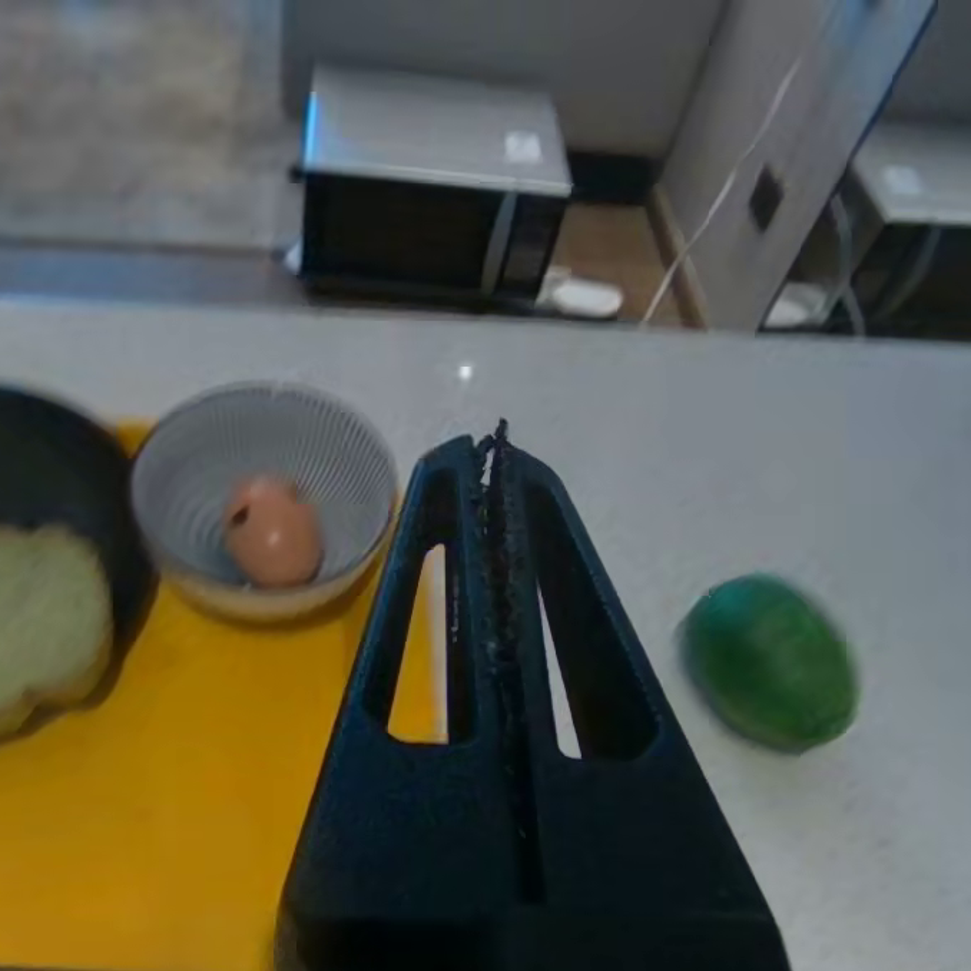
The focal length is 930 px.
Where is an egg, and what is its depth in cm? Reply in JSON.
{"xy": [269, 534], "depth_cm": 40.1}
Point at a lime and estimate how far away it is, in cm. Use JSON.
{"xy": [766, 660], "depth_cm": 39.3}
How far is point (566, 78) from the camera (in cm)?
174.3
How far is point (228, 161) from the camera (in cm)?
191.8
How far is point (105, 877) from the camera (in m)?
0.36
